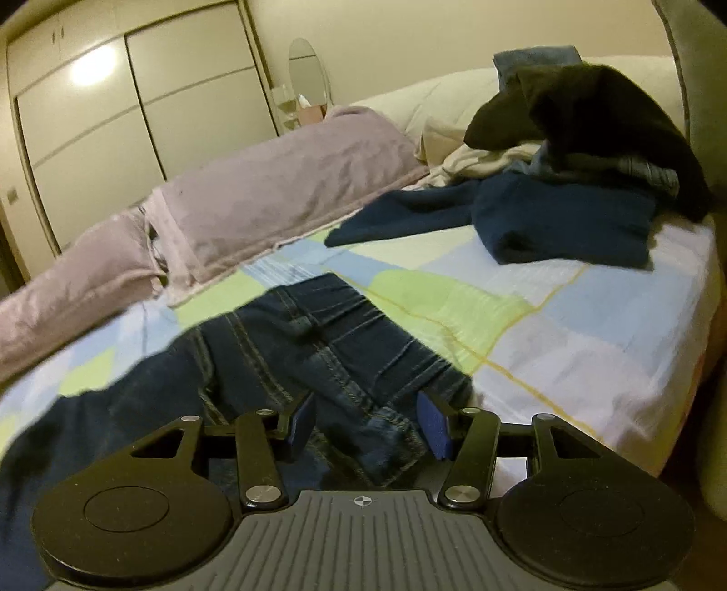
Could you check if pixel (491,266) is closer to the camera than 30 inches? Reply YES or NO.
YES.
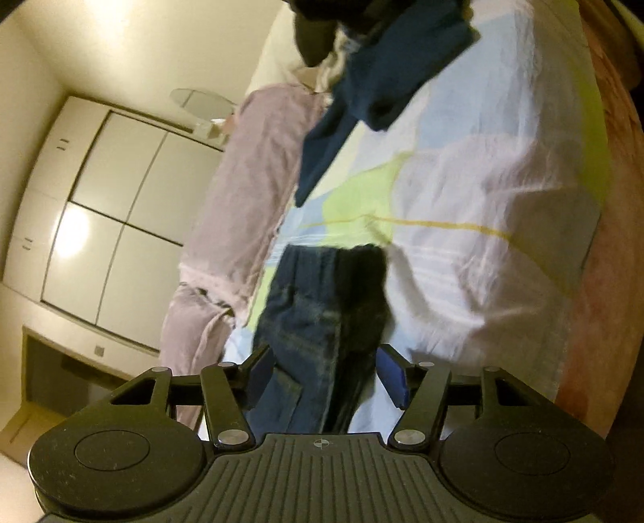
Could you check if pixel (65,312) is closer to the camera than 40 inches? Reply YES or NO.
NO.
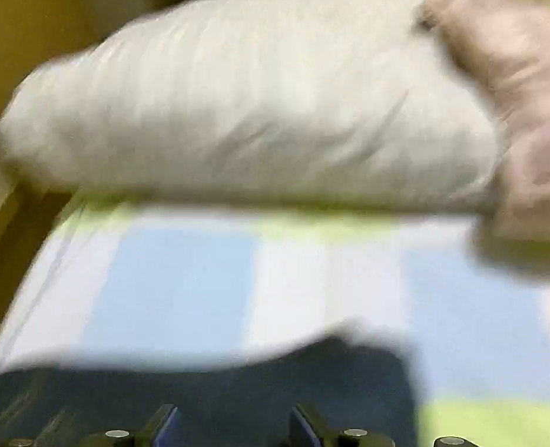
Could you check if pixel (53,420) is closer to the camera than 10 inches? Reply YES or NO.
YES.
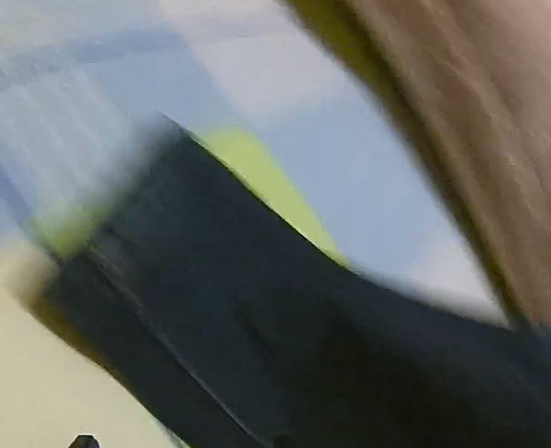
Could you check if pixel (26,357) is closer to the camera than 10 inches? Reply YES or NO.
YES.
